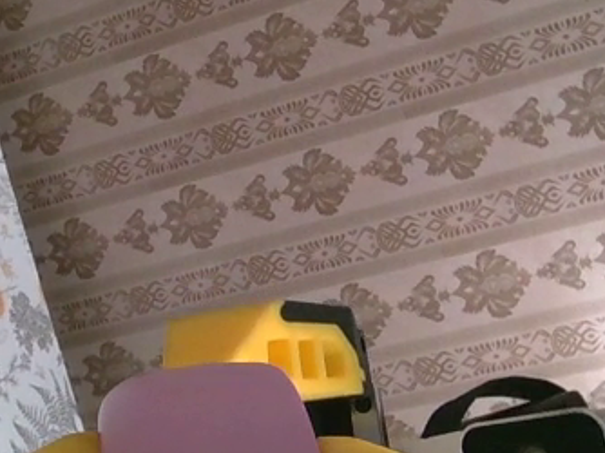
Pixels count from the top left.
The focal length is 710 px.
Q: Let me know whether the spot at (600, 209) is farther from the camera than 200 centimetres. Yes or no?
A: No
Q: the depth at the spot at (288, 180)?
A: Approximately 72.5 centimetres
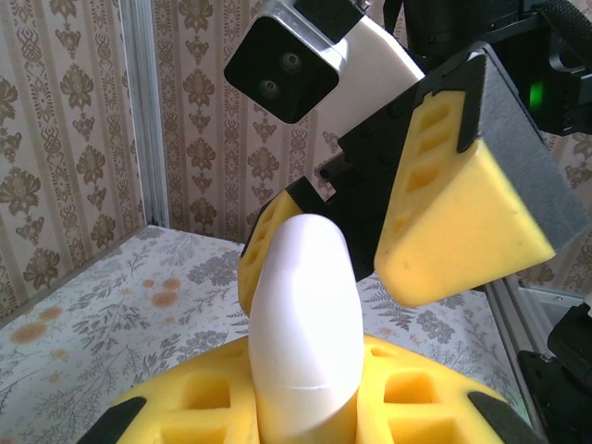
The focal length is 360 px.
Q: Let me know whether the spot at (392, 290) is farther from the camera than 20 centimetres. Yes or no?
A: No
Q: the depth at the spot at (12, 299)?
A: Approximately 55.0 centimetres
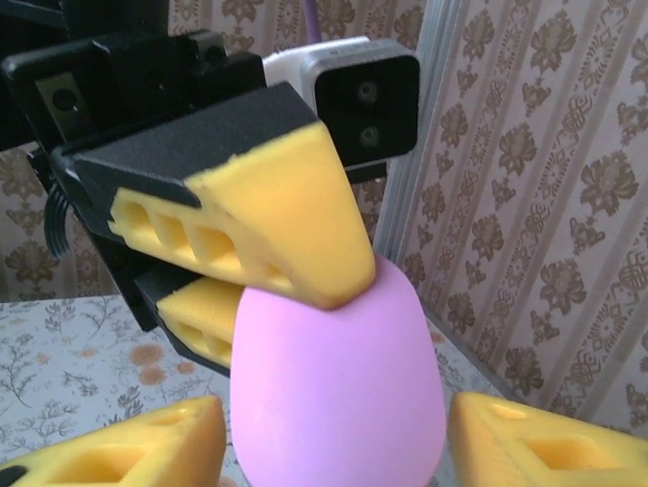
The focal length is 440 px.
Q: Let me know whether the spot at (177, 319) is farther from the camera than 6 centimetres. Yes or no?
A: Yes
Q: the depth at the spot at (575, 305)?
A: Approximately 52.2 centimetres
